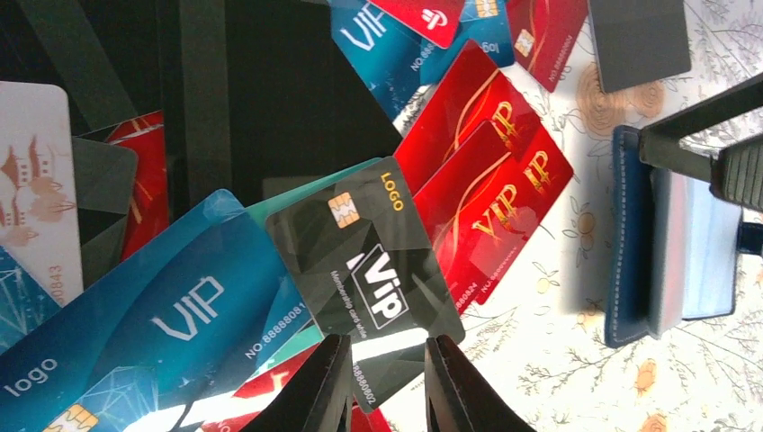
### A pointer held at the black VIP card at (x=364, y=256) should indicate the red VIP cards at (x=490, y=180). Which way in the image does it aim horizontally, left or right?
right

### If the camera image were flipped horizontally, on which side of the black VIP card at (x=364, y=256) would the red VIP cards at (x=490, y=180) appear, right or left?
left

